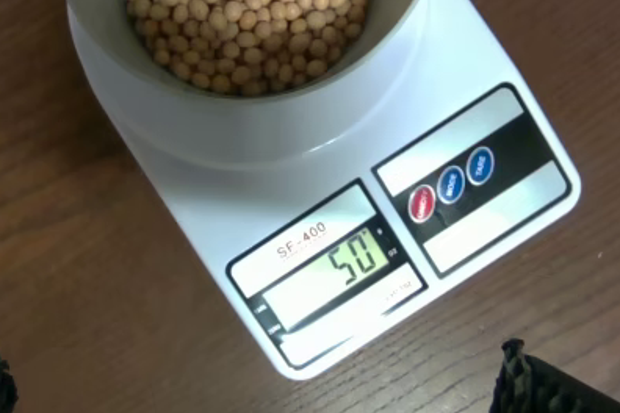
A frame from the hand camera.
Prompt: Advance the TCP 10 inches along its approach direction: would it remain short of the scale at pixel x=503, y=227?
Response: No.

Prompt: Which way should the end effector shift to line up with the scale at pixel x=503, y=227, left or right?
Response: Right.

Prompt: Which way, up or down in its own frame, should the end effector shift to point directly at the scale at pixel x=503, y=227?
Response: Down.

